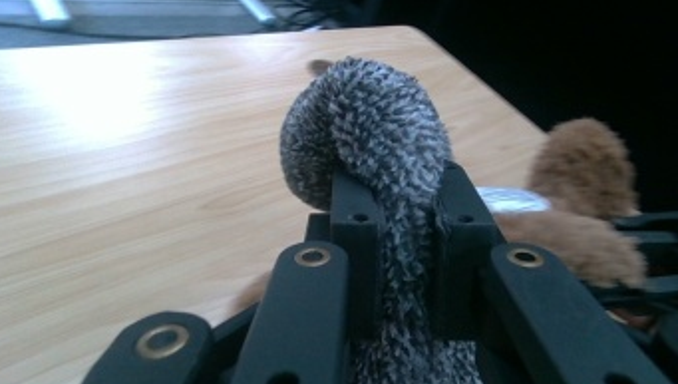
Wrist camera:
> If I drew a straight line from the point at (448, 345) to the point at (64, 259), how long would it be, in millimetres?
About 256 mm
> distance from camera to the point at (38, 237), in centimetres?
About 27.0 cm
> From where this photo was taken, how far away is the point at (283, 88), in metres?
About 0.459 m
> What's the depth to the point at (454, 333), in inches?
About 3.4 in
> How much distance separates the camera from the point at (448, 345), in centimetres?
About 9.0 cm
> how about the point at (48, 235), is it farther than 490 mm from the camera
Nope
